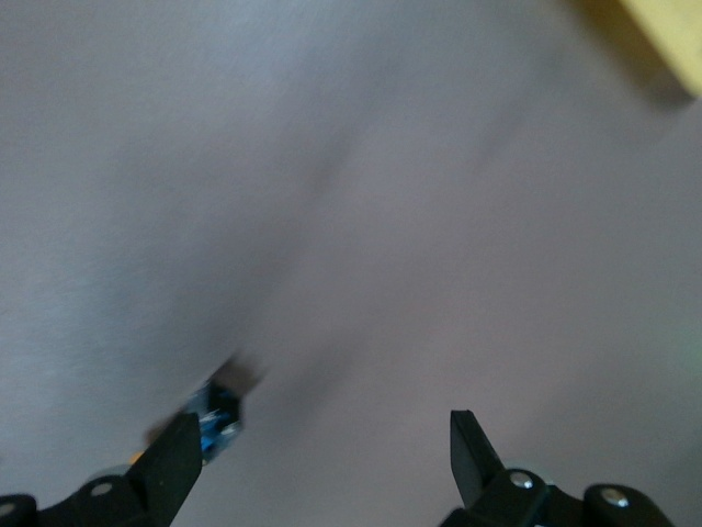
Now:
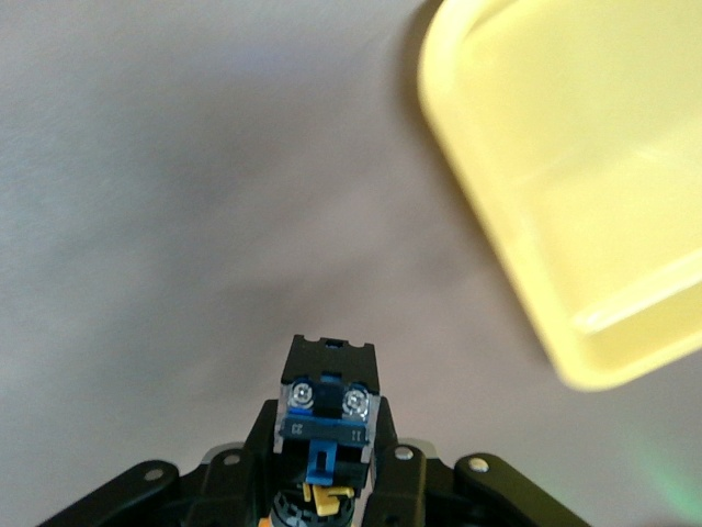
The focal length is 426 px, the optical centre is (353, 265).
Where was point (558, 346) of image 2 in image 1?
[676, 43]
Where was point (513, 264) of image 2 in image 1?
out of view
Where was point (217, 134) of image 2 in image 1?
out of view
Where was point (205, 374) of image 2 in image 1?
[349, 218]
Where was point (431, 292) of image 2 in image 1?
[528, 48]
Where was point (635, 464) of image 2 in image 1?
out of view
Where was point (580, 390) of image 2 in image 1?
out of view
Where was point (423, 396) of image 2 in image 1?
[558, 183]
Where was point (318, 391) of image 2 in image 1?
moved
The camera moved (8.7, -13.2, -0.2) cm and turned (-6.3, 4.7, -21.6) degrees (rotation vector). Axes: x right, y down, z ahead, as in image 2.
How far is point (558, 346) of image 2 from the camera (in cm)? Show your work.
Match in image 1: (676, 43)
Lens distortion: small
Corrected for the turn = (676, 43) rotated by (6.3, -4.7, 21.6) degrees = (703, 127)
Disparity in y = 127 - 346 = -219 px
Pixels from centre = 127 - 265 = -138 px
Depth = (focal length × move down - pixels from centre × move ahead) / disparity = (426 × (-13.2) - (-138) × (-0.2)) / (-219) = (-5623.2 - 27.6) / (-219) = -5650.8 / (-219) = 25.8 cm
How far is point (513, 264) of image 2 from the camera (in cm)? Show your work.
Match in image 1: out of view, so can't triangulate
Estimated depth ≈ 22.1 cm
